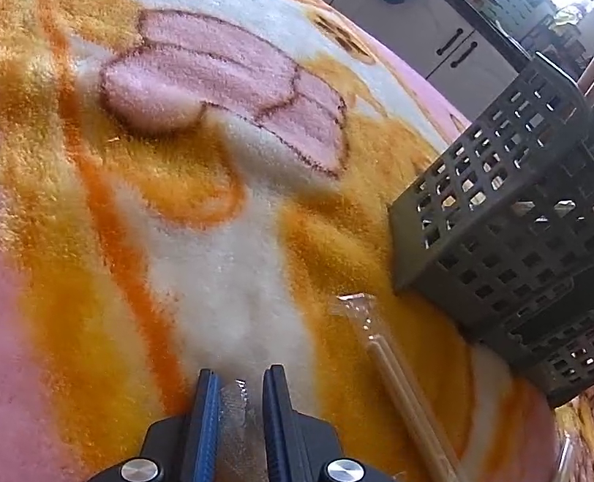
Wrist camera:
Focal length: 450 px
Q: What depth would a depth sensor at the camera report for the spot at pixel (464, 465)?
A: Close to 16.3 centimetres.
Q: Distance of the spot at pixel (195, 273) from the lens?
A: 13.3 centimetres.
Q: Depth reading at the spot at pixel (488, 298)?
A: Around 20.7 centimetres.
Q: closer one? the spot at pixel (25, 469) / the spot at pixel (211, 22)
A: The spot at pixel (25, 469) is the nearer one.
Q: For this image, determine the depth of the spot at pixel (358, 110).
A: The spot at pixel (358, 110) sits about 31.1 centimetres away.
